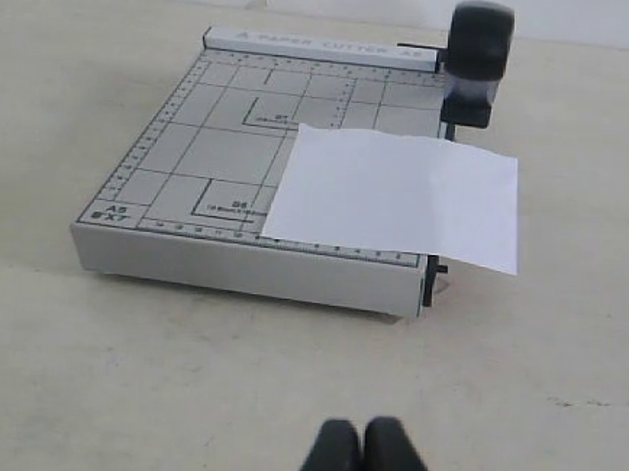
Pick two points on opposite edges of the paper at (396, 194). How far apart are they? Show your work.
Real span ~ 12.9 cm
Endpoints: (283, 177), (516, 212)
Span in pixels = sqrt((516 - 283)**2 + (212 - 177)**2) = 236 px
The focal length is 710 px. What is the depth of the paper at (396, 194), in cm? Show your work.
Depth = focal length * real span / span in pixels = 710 * 12.9 / 236 = 38.8 cm
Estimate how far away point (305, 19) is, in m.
0.64
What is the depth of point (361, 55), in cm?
49.1
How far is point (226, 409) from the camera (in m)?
0.32
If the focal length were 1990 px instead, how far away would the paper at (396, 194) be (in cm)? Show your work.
Depth = focal length * real span / span in pixels = 1990 * 12.9 / 236 = 108.8 cm
